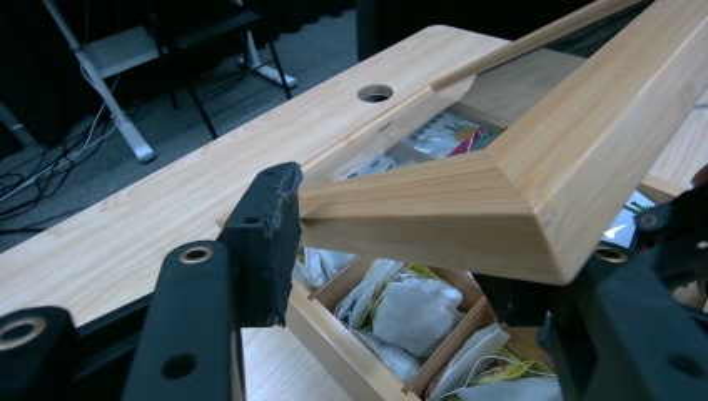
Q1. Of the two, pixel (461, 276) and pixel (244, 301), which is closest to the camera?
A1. pixel (244, 301)

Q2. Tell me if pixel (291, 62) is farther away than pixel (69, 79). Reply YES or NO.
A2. YES

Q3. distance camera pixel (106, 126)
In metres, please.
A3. 1.76 m

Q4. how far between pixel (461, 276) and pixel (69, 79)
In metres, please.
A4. 2.13 m

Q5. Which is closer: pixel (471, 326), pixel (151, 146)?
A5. pixel (471, 326)

